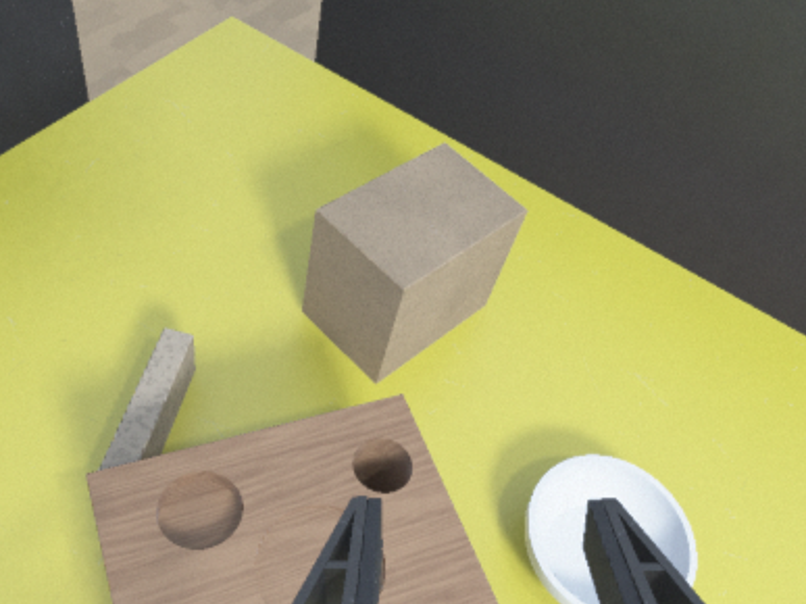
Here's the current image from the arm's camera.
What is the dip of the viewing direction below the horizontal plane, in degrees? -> 50
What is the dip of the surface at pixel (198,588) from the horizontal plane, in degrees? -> 0
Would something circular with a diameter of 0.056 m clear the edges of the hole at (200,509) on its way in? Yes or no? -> No
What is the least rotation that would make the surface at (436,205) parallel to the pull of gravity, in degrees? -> 90
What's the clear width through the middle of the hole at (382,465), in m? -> 0.026
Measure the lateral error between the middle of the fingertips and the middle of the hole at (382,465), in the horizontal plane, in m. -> 0.102
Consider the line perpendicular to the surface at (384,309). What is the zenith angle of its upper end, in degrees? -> 90
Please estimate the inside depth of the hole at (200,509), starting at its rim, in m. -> 0.010
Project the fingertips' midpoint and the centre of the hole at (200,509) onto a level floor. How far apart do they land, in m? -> 0.095
